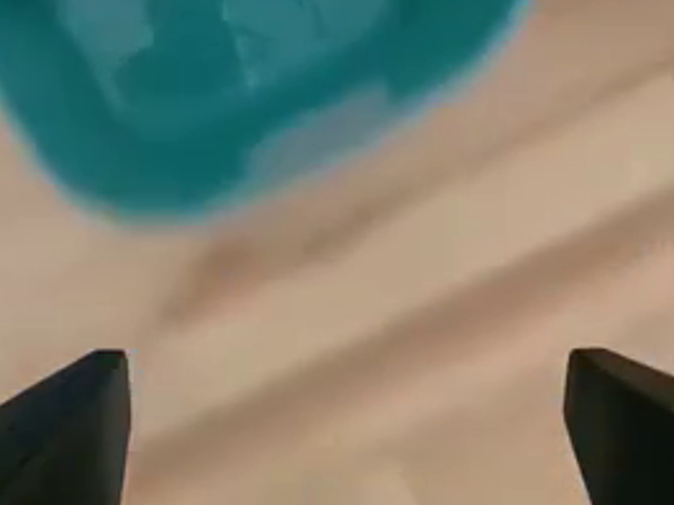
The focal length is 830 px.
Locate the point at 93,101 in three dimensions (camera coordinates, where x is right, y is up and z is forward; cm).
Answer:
(-8.5, 5.3, 28.4)

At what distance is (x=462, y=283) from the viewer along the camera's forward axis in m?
0.333

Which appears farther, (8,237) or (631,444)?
(8,237)

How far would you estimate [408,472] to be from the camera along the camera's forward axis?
1.154 feet

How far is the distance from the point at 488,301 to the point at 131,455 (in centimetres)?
15.5

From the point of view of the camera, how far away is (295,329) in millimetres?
326

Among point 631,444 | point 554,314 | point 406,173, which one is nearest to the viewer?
point 631,444

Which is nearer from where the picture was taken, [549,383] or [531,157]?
[531,157]

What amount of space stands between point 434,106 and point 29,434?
253 millimetres

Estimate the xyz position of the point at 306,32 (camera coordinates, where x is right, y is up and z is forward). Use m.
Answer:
(-0.011, 0.078, 0.293)

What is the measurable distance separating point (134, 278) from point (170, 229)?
2.3 cm

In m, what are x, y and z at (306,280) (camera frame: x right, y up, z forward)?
(-0.013, -0.011, 0.321)

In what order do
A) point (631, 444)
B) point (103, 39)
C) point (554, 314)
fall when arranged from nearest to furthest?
point (631, 444), point (103, 39), point (554, 314)

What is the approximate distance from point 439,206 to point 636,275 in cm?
8.9

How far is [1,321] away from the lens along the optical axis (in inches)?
11.96

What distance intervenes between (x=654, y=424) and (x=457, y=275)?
0.245m

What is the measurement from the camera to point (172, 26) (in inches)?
11.23

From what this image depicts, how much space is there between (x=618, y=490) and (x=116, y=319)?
0.805ft

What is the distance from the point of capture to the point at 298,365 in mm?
330

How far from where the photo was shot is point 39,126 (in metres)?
0.233

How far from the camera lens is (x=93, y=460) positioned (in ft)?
0.311

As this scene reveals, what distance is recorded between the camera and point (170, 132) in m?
0.294
